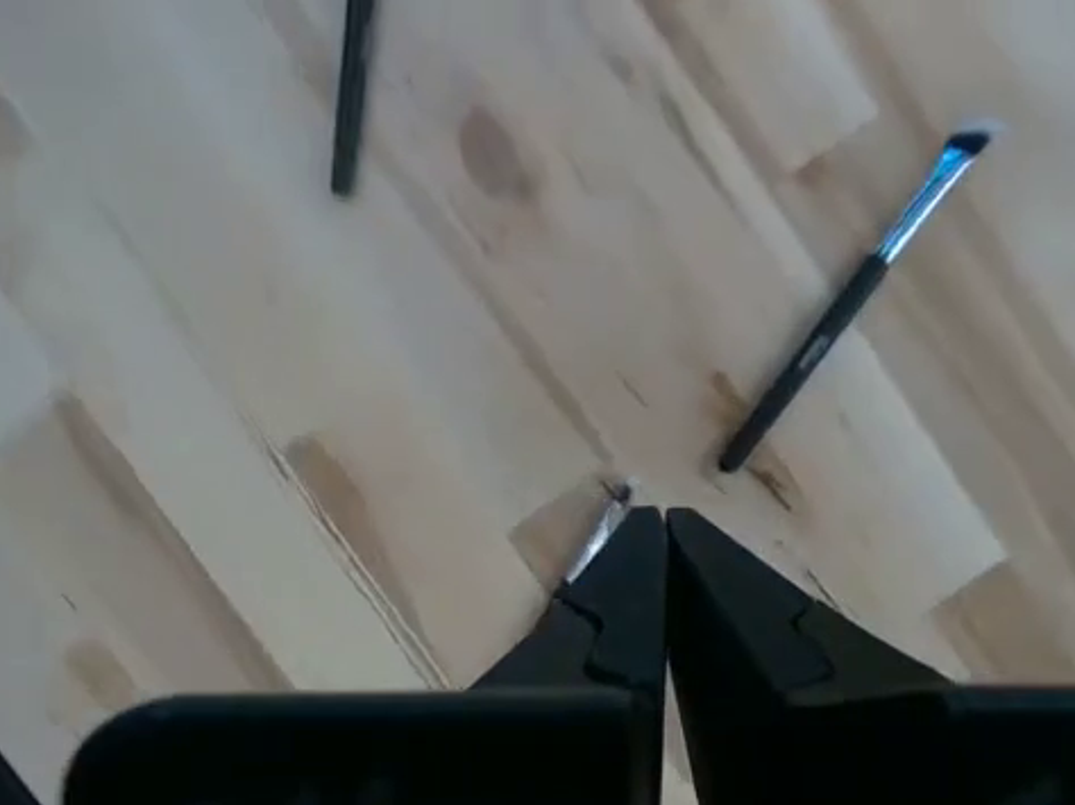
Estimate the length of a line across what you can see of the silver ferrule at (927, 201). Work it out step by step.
Physical size: about 4.3 cm
Edges: (886, 263), (962, 150)
Size in the image = sqrt((962 - 886)^2 + (263 - 150)^2) = 136 px
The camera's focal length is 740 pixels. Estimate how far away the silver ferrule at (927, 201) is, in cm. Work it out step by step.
Depth = focal length * physical size / size in the image = 740 * 4.3 / 136 = 23.4 cm
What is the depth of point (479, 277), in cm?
23.3
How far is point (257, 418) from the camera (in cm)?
23.4
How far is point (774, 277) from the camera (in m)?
0.234
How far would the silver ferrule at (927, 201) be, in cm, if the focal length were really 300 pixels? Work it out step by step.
Depth = focal length * physical size / size in the image = 300 * 4.3 / 136 = 9.5 cm
